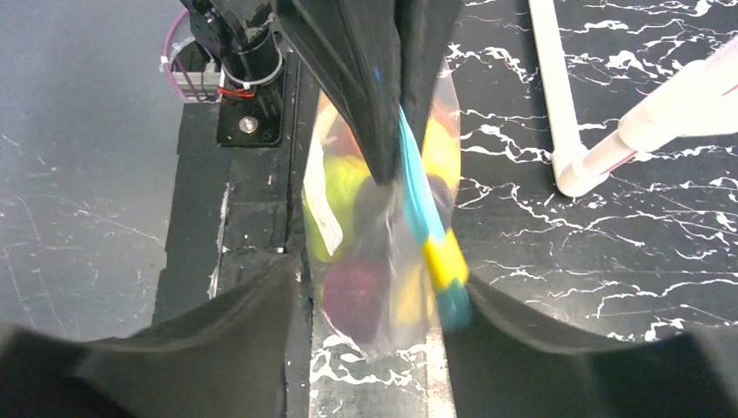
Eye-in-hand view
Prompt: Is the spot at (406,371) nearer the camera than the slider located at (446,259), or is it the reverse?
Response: the slider located at (446,259)

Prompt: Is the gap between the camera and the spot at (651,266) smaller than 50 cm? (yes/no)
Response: yes

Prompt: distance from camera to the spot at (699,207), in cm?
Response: 38.5 cm

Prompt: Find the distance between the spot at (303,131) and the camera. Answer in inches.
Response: 16.4 in

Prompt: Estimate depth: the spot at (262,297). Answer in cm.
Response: 9.9 cm

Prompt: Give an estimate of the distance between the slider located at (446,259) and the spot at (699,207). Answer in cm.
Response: 42.3 cm

